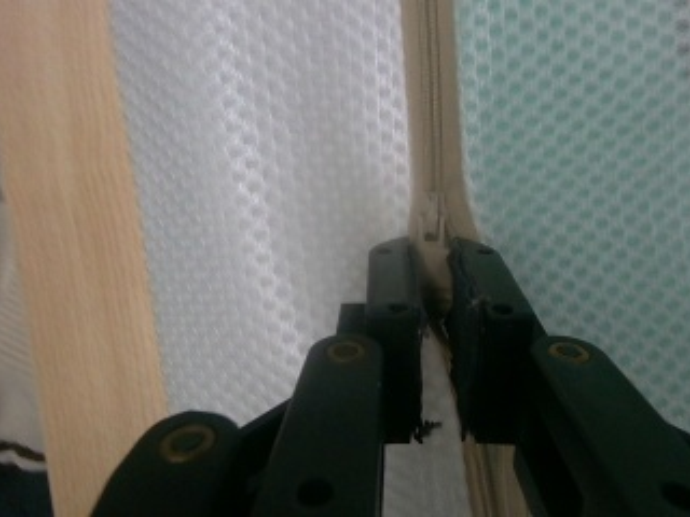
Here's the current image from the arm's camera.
Operator: From where this photo was taken, how far away is the surface at (80, 328)? In m, please. A rough figure will do. Tell me briefly.
Robot: Close to 0.15 m.
Operator: What depth would a depth sensor at the camera report for the surface at (512, 37)? In m, please. A rough figure will do. Tell me briefly.
Robot: That's 0.12 m.
Operator: distance from the surface at (80, 328) to the surface at (44, 244)? In m, please. A rough figure will do. Tell me briefly.
Robot: Around 0.03 m.
Operator: Find the distance between the surface at (42, 459) and the camera. In m, please. A rough figure will do. Tell me briefly.
Robot: 0.25 m from the camera.
Operator: What's the depth to the surface at (44, 244)? In m, please. A rough figure will do. Tell me briefly.
Robot: I'd estimate 0.15 m.
Operator: Camera-to-surface at (119, 255) range? In m, please. A rough figure will do. Tell me briefly.
Robot: About 0.15 m from the camera.
Operator: Estimate the camera's range to the surface at (352, 59). In m, please. A rough figure will do. Tell me briefly.
Robot: That's 0.13 m.
